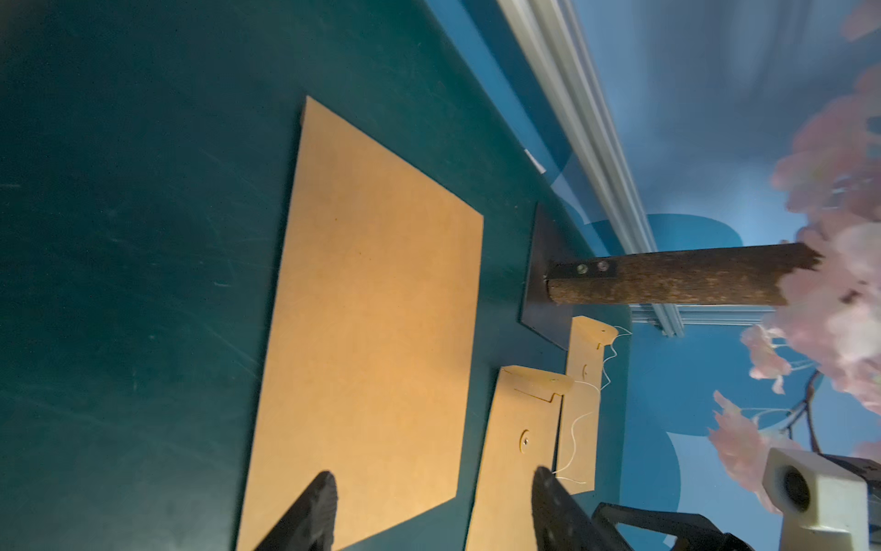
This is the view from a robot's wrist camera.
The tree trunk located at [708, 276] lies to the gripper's right.
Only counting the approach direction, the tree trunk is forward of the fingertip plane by 19 cm.
